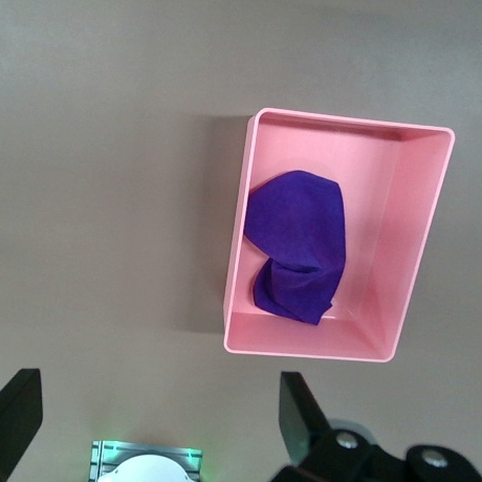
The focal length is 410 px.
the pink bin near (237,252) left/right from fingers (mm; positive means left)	-72
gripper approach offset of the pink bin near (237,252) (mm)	347
